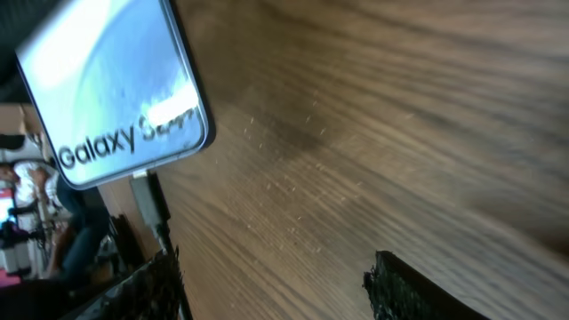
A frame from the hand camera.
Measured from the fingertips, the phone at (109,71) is 9 centimeters away.
